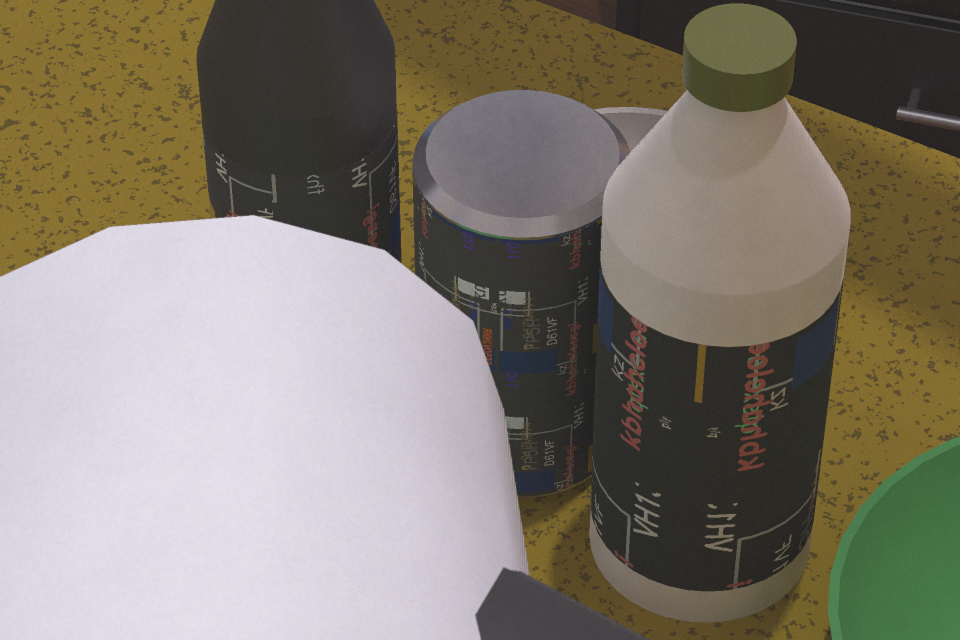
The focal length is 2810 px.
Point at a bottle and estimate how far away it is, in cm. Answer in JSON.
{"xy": [716, 334], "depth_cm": 77.9}
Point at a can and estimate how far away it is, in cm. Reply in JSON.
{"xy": [523, 260], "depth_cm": 82.5}
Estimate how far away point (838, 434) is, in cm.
92.4
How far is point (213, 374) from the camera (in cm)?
38.5
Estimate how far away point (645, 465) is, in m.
0.827
